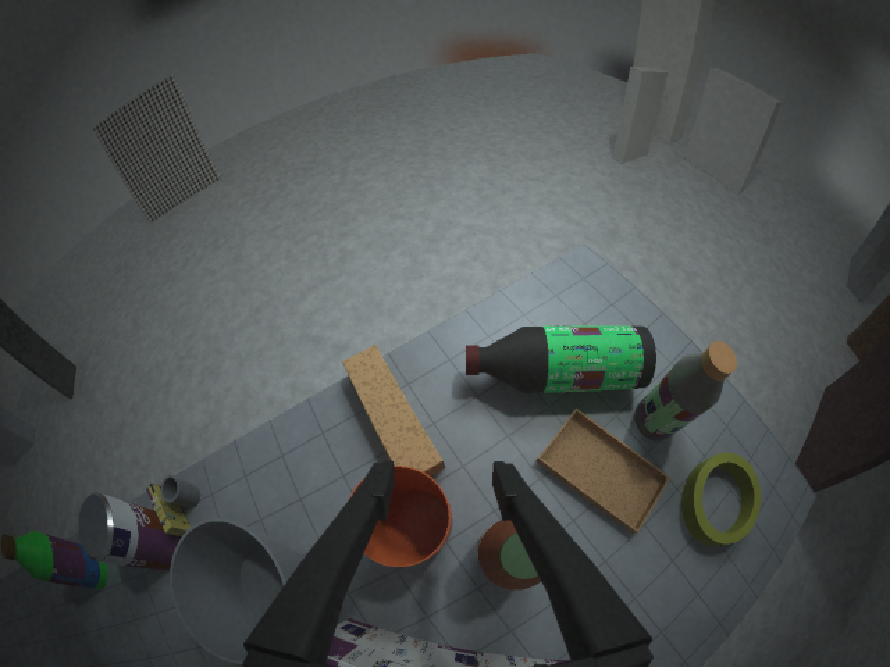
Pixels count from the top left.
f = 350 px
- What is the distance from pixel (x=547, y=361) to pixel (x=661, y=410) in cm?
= 12.1
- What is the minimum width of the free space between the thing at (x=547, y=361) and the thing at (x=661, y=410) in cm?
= 0.6
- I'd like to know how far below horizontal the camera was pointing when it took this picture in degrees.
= 56
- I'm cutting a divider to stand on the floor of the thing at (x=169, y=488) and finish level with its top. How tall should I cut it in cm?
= 3.7
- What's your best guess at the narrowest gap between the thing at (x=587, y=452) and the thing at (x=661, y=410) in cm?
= 2.7
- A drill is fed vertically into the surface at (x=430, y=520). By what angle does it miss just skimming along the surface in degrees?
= 90
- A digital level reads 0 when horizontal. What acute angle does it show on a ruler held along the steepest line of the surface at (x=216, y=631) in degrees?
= 81
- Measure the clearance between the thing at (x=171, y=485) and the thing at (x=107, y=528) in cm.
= 2.8
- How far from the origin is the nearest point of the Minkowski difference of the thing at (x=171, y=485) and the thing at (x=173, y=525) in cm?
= 0.9
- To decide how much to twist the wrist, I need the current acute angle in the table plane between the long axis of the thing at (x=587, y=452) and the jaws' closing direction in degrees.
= 43
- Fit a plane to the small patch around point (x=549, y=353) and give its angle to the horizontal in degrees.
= 20
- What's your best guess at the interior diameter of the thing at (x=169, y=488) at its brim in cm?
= 2.6
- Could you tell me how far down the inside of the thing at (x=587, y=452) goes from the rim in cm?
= 1.1
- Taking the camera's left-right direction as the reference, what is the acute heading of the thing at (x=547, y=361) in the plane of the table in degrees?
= 2
